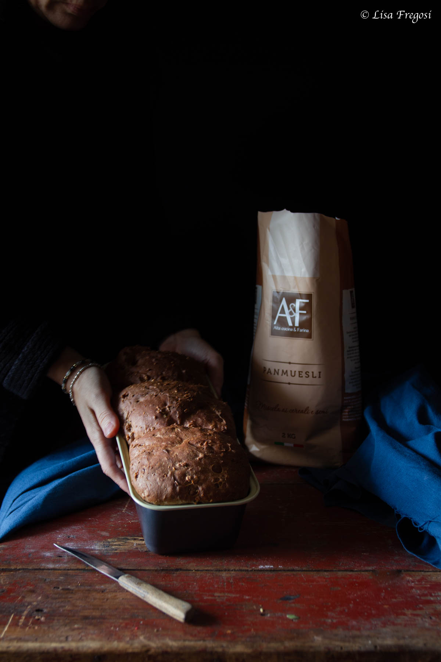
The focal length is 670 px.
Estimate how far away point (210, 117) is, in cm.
100.3
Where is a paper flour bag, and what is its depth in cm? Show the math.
Pixel: (303, 343)
Endpoints: (303, 214), (303, 466)
Size in the image = 466 - 214 = 252 px
Actual size ~ 32.2 cm
Depth = focal length * actual size / size in the image = 670 * 32.2 / 252 = 85.6 cm
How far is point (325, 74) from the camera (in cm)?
96.5
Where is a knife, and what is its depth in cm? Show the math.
Pixel: (138, 587)
Endpoints: (55, 542), (191, 616)
Size in the image = sqrt((191 - 55)**2 + (616 - 542)**2) = 155 px
Actual size ~ 14.2 cm
Depth = focal length * actual size / size in the image = 670 * 14.2 / 155 = 61.4 cm
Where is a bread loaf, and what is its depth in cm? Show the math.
Pixel: (176, 430)
Endpoints: (129, 347), (216, 500)
Size in the image = sqrt((216 - 129)**2 + (500 - 347)**2) = 176 px
Actual size ~ 18.7 cm
Depth = focal length * actual size / size in the image = 670 * 18.7 / 176 = 71.2 cm
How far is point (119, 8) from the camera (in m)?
0.919
